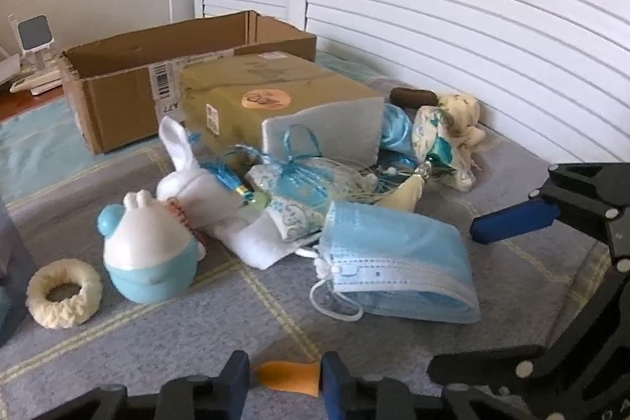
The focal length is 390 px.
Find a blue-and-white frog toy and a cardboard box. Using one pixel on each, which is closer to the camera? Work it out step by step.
Blue-and-white frog toy: at (151, 254), depth ≈ 16.3 cm
Cardboard box: at (247, 99), depth ≈ 21.7 cm
Comparison: 16.3 < 21.7
Answer: blue-and-white frog toy
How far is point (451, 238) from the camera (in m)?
0.190
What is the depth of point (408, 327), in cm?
18.2
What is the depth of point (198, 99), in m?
0.260
